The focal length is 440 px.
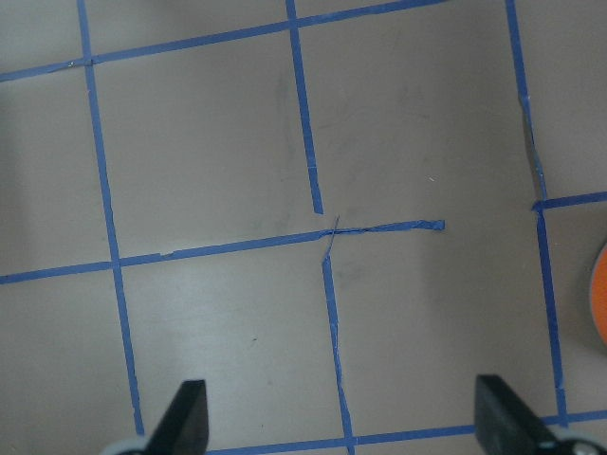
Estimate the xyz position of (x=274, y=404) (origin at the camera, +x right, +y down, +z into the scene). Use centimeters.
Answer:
(-3.4, 19.9, 49.8)

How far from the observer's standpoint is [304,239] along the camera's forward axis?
49.4 centimetres

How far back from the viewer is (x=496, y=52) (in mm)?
475

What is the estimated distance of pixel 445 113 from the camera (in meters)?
0.480

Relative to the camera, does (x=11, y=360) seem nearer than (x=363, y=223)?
No

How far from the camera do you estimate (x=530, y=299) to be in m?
0.474

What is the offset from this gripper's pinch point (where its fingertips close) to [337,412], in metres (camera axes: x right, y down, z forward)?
(0.024, 0.148, 0.332)

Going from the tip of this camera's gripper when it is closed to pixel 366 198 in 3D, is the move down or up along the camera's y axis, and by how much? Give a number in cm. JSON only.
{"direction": "up", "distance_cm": 9.1}

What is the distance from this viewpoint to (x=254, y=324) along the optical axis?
1.638ft

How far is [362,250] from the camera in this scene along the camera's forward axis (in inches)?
19.23

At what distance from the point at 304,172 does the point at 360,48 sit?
0.490 feet

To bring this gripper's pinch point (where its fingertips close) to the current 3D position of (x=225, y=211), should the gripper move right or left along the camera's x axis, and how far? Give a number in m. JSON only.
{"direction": "left", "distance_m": 0.103}

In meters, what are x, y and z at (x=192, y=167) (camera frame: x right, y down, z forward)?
(-0.129, -0.071, 0.504)

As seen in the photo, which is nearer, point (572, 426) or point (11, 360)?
point (572, 426)

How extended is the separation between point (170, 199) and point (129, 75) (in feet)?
0.498

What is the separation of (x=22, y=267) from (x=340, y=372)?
0.394 metres

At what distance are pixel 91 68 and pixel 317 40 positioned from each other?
0.867 feet

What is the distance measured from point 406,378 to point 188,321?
0.253 meters

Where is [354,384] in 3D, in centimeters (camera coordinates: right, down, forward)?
(5.5, 17.3, 49.0)

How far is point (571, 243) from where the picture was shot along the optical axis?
18.50 inches

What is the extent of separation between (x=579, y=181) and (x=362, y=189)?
0.230 meters

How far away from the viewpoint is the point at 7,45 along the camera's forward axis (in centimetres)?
52.0

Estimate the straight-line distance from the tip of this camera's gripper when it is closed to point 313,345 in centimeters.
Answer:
34.1

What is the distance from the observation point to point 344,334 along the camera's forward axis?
0.491m

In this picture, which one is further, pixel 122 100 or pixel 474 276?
pixel 122 100
